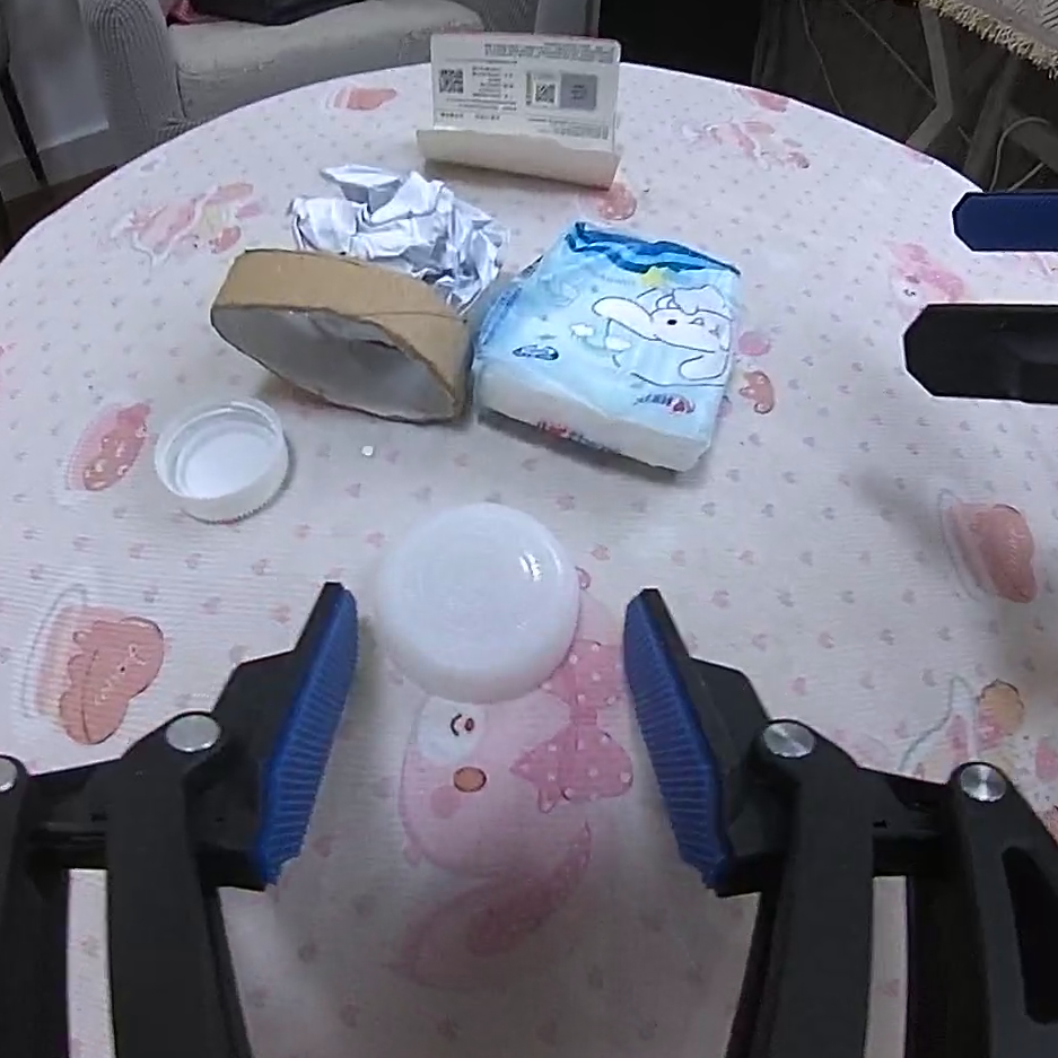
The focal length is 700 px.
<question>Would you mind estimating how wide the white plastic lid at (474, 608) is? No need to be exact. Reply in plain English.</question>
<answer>That'd be about 0.04m.</answer>
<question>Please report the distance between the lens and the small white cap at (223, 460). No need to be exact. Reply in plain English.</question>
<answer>I'd say 0.16m.</answer>
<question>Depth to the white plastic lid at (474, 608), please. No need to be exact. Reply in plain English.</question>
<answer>Somewhere near 0.13m.</answer>
